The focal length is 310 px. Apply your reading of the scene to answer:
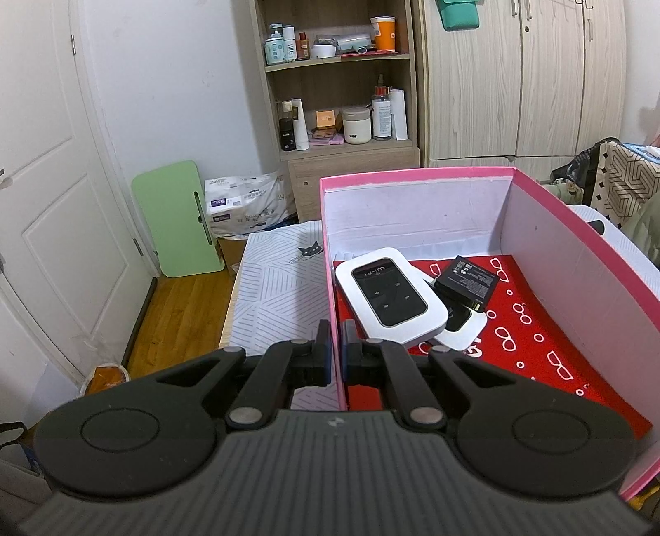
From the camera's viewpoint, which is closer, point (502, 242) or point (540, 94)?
point (502, 242)

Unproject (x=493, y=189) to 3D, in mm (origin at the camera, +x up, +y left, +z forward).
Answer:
(67, -158, 276)

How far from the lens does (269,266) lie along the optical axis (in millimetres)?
333

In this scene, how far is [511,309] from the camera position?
24.2 cm

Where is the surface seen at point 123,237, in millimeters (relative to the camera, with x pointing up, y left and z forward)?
(89, 992, 1201)

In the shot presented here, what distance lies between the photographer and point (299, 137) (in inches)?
38.27

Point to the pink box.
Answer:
[332,256]

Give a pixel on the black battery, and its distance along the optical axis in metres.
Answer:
(468, 283), 0.244 metres

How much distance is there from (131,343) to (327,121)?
1222 millimetres

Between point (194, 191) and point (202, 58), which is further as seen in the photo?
point (194, 191)

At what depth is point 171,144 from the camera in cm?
115.7

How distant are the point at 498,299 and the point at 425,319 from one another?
0.105 meters

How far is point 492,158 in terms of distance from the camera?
0.973m

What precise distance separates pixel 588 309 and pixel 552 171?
1.163 m

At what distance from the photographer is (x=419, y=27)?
0.714m

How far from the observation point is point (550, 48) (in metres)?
0.711

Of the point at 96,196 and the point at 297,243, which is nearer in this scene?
the point at 297,243

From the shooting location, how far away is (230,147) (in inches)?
47.33

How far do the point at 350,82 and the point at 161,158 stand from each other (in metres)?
0.879
